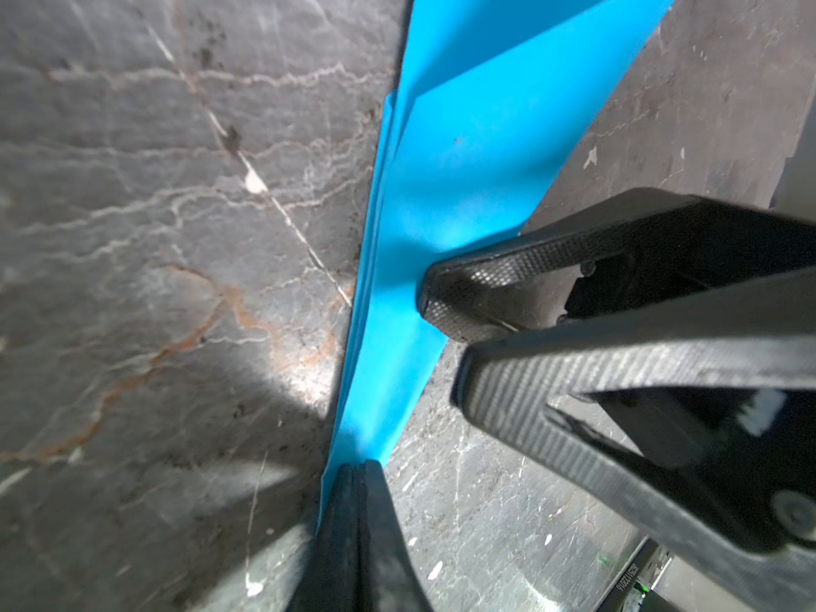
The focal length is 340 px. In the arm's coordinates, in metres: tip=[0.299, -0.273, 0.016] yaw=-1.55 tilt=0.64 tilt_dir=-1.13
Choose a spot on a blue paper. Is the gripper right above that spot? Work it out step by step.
Blue paper: at (511, 71)
Where the gripper would land: (346, 476)
Error right in the image: about 0.037 m
Error up in the image: about 0.100 m
Image right, in the arm's axes = (cos(yaw), sin(yaw)) = (cos(-1.55), sin(-1.55)) = (0.021, -1.000)
Image up, in the arm's axes = (-sin(yaw), cos(yaw)) = (1.000, 0.021)
Move = error right * image right + error up * image up = 0.037 * (0.021, -1.000) + 0.100 * (1.000, 0.021) = (0.101, -0.035) m
Target = tip + move = (0.299, -0.273) + (0.101, -0.035) = (0.400, -0.308) m
Distance to move = sqrt(0.101^2 + (-0.035)^2) = 0.107 m
Lined up (within 0.02 m)? 0.107 >= 0.02, so no
